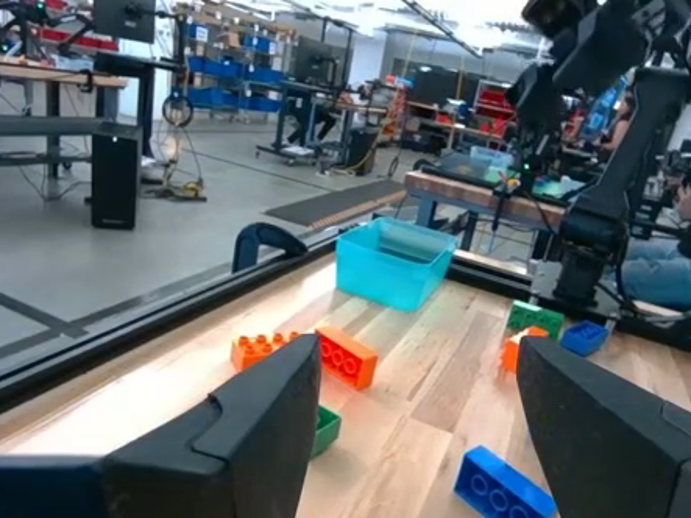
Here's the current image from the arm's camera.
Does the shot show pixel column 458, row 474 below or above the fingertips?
Below
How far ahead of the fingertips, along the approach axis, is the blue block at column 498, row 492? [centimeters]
15.8
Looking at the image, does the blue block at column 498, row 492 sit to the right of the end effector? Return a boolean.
True
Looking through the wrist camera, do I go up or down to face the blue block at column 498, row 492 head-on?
down
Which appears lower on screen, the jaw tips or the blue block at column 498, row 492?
The blue block at column 498, row 492
